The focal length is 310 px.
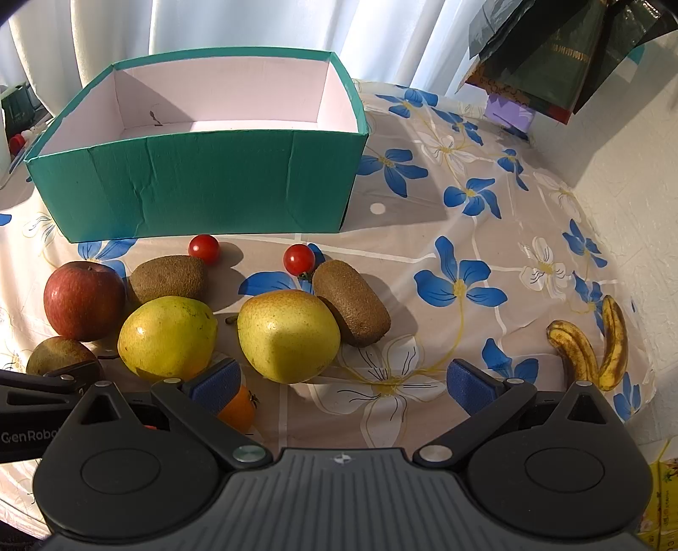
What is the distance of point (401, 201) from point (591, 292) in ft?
0.989

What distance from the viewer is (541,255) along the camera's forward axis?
1.144ft

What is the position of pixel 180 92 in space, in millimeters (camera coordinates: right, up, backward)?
(-204, 242, -304)

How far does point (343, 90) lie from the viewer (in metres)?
0.269

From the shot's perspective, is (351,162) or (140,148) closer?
(140,148)

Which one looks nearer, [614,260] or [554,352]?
[554,352]

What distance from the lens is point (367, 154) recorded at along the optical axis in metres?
0.372

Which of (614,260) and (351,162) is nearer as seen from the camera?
(351,162)

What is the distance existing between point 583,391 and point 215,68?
1.399 ft

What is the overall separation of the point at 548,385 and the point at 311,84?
43.3 centimetres

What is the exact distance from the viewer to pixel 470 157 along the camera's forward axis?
0.431 m

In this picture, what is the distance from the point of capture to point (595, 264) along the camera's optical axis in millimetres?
378

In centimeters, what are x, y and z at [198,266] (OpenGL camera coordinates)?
(-10.4, 1.4, -21.1)

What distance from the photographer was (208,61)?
0.915 feet

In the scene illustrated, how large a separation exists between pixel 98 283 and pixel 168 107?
0.282m

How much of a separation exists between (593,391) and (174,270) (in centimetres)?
23.7

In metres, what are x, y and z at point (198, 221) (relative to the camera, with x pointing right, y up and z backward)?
(-0.122, 0.054, -0.245)

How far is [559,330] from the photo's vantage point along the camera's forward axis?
0.877 ft

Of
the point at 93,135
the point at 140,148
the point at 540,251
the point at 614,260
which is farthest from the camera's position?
the point at 614,260

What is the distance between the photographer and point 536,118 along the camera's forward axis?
51.4cm

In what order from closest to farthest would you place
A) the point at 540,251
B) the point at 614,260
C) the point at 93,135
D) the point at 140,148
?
the point at 140,148, the point at 93,135, the point at 540,251, the point at 614,260

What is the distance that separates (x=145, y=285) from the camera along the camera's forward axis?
7.51 inches

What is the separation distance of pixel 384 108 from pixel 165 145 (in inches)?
14.79
